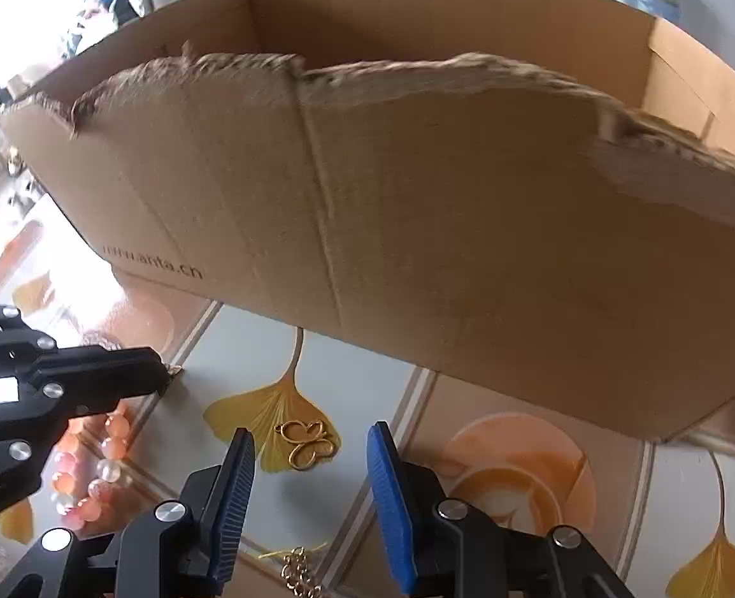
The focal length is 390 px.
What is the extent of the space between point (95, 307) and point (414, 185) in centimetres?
18.5

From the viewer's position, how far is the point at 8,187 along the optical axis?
4.465 ft

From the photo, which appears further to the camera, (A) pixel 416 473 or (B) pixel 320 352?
(B) pixel 320 352

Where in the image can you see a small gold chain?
(303,572)

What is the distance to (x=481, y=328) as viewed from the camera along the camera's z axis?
0.364ft

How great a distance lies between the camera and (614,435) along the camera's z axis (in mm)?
123

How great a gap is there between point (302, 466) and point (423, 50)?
0.269 metres

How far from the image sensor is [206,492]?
0.080 metres

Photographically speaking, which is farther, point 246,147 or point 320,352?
point 320,352

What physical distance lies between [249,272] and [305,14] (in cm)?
23.1

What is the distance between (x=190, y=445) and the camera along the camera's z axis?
0.130 metres

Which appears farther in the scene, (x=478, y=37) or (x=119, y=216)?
(x=478, y=37)

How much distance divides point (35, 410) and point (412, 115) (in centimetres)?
12.7

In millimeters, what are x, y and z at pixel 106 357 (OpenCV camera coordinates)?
(-98, 20, 123)

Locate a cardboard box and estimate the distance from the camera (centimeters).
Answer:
[440, 208], 8.1 centimeters

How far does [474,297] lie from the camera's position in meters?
0.101

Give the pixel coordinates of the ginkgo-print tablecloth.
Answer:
(588, 474)

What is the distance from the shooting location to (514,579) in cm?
6.2

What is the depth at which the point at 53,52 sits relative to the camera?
0.995m

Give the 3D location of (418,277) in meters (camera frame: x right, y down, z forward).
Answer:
(0.013, -0.006, 0.103)
